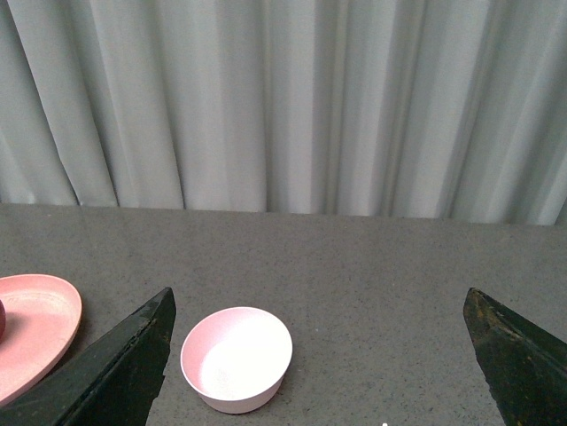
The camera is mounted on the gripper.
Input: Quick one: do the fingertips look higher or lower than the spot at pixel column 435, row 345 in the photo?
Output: higher
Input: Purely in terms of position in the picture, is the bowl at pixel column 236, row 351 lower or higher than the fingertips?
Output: lower
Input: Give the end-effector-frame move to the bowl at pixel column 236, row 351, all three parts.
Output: 67 millimetres left, 294 millimetres down, 220 millimetres forward
